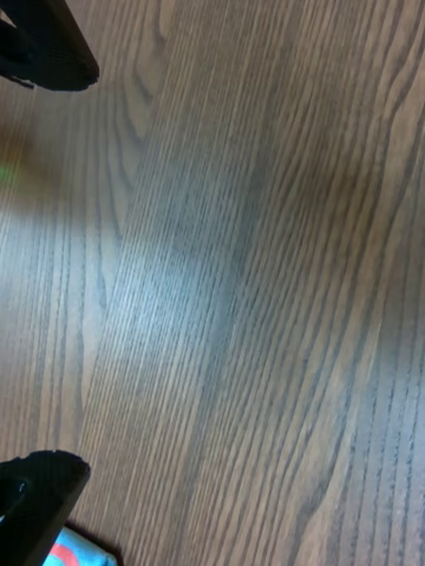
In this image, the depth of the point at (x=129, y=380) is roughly 24.1cm.
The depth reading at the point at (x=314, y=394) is 18.9cm.
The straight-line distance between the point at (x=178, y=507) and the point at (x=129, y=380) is 7.7cm.
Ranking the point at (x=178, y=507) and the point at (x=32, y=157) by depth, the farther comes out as the point at (x=32, y=157).
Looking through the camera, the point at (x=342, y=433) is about 18.2cm away.
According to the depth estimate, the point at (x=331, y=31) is 19.9cm from the camera.
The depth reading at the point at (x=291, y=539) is 18.9cm.
